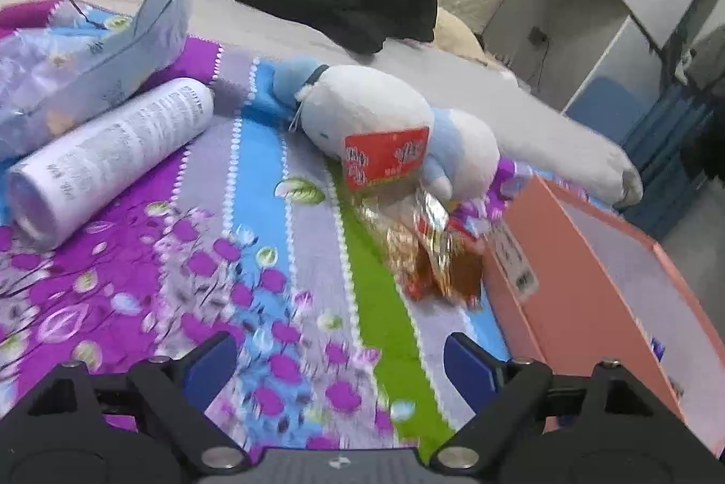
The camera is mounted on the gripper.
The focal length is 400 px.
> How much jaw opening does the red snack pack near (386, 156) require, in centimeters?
4.7 centimeters.
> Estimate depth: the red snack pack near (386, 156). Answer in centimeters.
35.0 centimeters.
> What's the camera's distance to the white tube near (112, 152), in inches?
8.9 inches.
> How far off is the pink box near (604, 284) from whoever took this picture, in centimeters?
25.8 centimeters.
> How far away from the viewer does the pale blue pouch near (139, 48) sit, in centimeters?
21.7 centimeters.
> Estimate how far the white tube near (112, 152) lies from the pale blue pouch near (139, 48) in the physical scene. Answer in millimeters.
72 millimeters.
